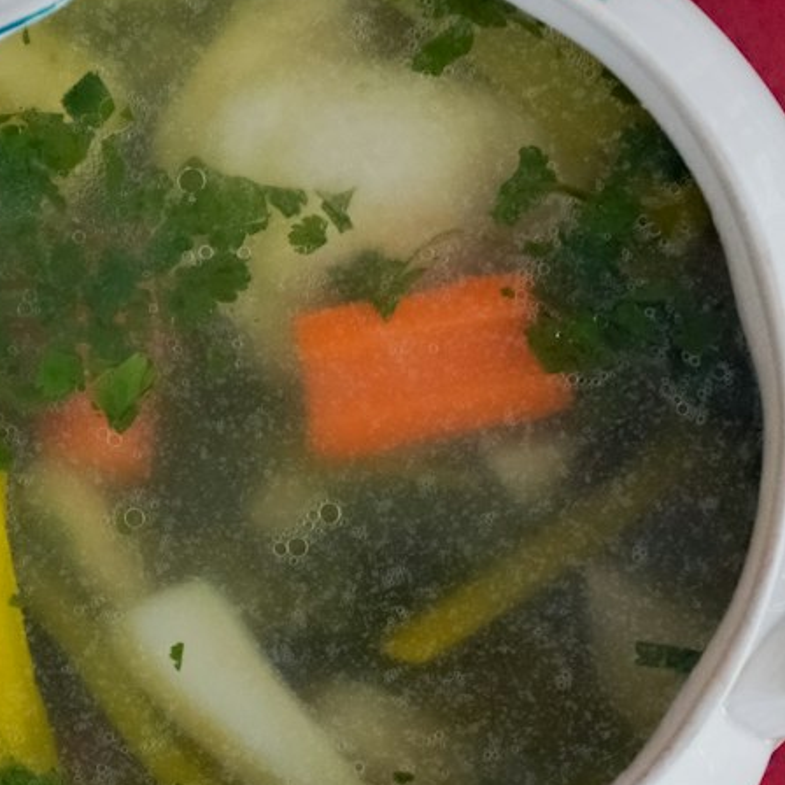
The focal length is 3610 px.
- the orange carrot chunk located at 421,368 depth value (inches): 28.4
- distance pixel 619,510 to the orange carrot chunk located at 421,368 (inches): 1.9
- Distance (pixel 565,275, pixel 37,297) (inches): 4.1
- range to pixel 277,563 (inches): 28.3
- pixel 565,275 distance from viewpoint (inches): 28.3
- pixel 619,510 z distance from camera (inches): 28.1
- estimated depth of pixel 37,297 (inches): 28.2
